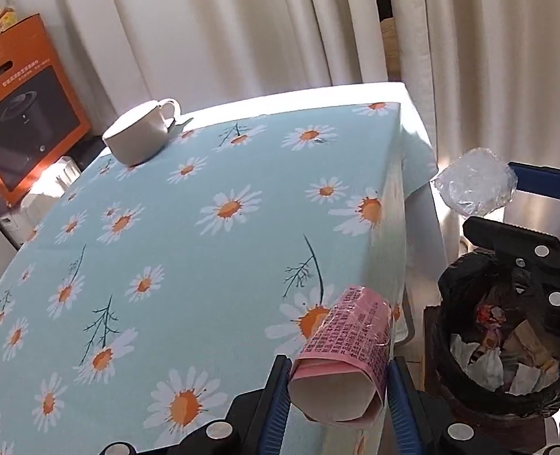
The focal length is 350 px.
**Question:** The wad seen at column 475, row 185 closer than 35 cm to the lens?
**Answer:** yes

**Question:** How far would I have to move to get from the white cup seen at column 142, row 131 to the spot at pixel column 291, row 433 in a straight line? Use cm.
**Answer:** 45.8

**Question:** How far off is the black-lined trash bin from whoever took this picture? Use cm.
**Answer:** 48.4

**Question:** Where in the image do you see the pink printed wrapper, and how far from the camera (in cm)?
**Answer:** column 344, row 358, 10.2 cm

